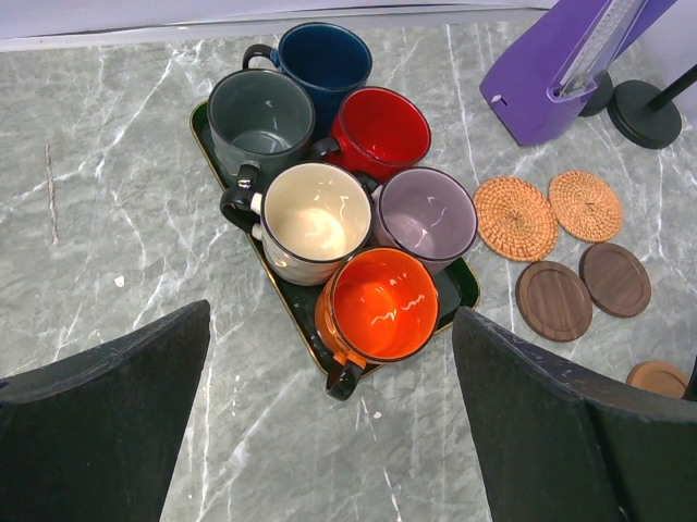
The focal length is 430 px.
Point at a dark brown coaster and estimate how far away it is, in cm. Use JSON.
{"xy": [552, 298], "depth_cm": 45.5}
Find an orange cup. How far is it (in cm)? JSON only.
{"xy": [376, 310], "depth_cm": 39.9}
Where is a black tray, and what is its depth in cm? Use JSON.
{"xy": [455, 283], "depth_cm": 43.8}
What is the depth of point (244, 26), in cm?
51.6
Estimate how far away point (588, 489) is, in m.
0.066
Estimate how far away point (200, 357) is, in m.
0.143
